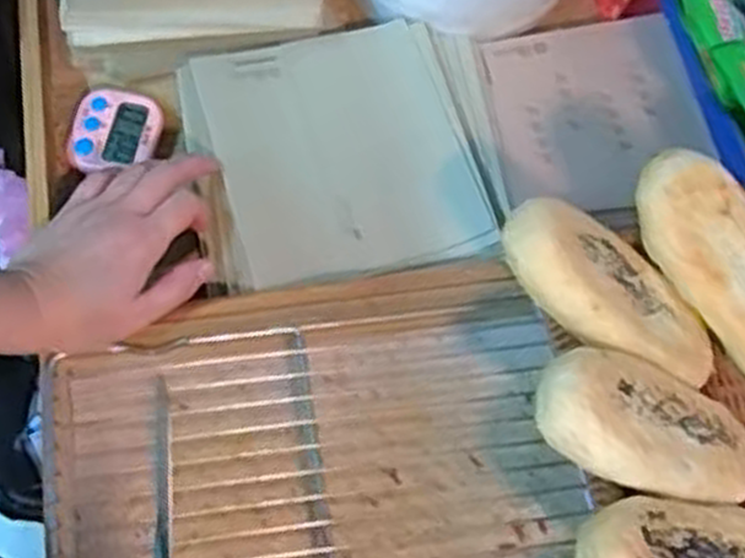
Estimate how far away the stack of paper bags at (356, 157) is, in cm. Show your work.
Opposite edges: (185, 147), (454, 101)
True size ~ 18.4 cm
Size in pixels = sqrt((454 - 185)**2 + (147 - 101)**2) = 273 px
Focal length ~ 970 px
Depth = focal length * true size / size in pixels = 970 * 18.4 / 273 = 65.4 cm
